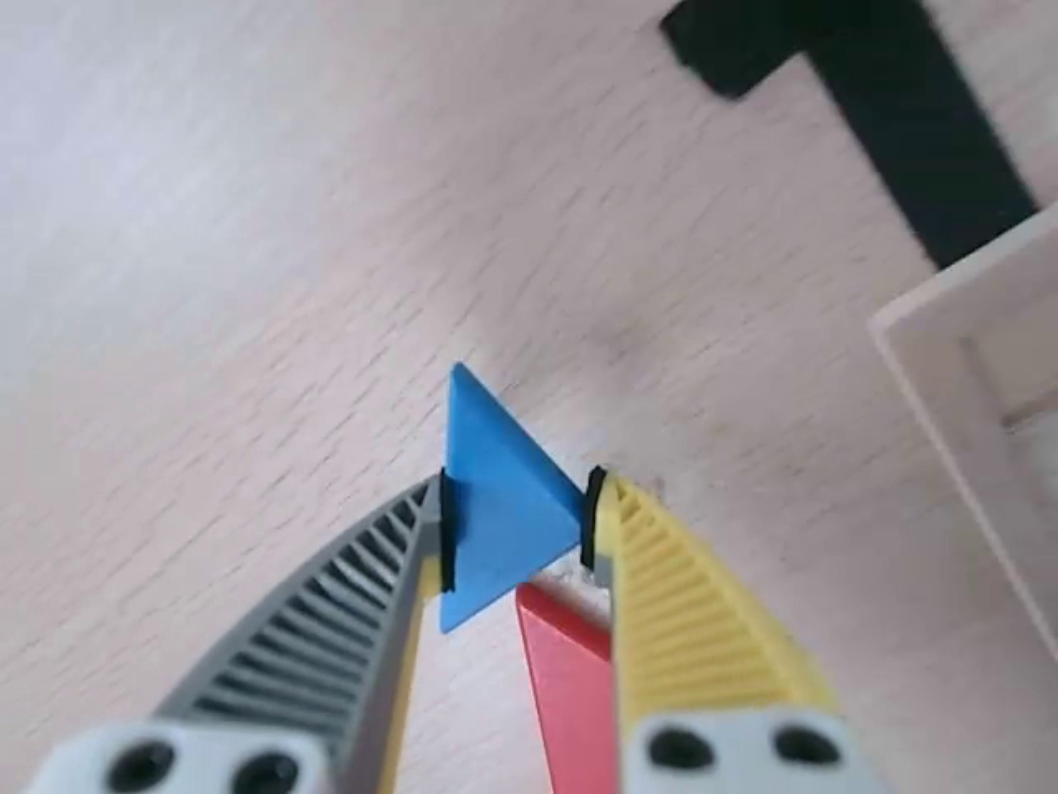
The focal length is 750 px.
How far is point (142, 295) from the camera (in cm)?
14.8
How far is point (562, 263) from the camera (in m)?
0.138
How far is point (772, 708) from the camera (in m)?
0.078
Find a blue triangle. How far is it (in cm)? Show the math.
Pixel: (496, 480)
Endpoints: (442, 497), (582, 499)
Size in the image = √((582 − 442)² + (499 − 497)²) = 140 px
Real size ≈ 2.3 cm
Depth = focal length × real size / size in the image = 750 × 2.3 / 140 = 12.3 cm
